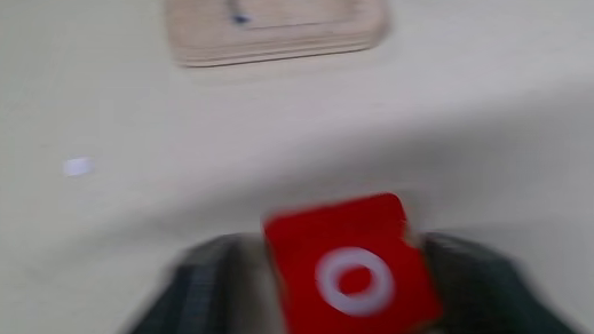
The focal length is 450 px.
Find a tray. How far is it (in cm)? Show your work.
Pixel: (268, 5)
Endpoints: (164, 10), (388, 10)
Size in pixels = 388 - 164 = 224 px
True size ~ 6.6 cm
Depth = focal length * true size / size in pixels = 450 * 6.6 / 224 = 13.3 cm
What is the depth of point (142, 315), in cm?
7.3
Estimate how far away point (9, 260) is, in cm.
10.3
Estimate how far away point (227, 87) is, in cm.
12.3
